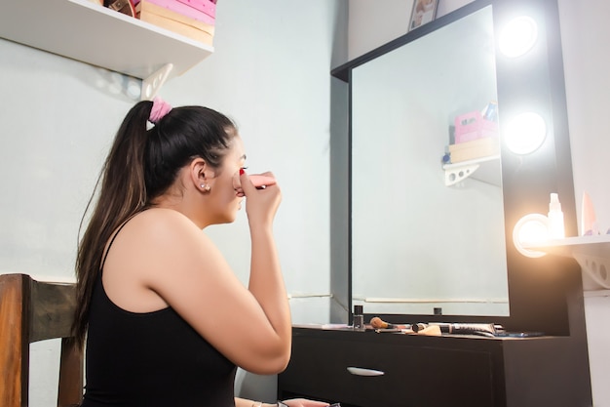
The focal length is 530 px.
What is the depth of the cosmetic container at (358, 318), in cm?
135.0
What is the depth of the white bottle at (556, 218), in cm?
114.5
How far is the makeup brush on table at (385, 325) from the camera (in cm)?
125.2
